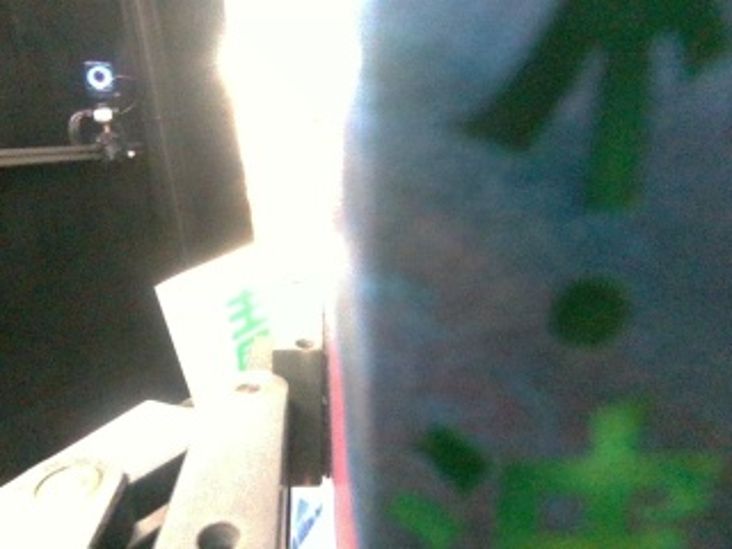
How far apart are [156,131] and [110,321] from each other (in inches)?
22.75

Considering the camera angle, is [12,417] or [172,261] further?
[172,261]

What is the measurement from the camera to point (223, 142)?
1.49 meters

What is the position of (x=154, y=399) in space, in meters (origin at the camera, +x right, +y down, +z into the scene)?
(-0.678, 0.400, 1.536)

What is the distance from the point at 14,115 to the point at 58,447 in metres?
0.88

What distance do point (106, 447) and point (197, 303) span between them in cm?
44.2

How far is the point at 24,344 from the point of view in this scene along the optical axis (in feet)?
3.89

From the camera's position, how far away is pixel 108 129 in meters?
1.34

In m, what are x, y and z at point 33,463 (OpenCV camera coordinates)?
(-0.867, 0.493, 1.215)

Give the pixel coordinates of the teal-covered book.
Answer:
(579, 284)

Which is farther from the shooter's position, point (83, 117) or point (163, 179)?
point (163, 179)

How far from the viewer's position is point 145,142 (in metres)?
1.44

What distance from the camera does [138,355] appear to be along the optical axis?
148.3 cm

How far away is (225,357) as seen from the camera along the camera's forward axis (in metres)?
0.24

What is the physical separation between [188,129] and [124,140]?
7.35 inches

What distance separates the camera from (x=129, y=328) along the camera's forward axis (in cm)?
145.6

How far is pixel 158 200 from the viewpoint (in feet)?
4.92

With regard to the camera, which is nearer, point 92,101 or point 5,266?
point 5,266
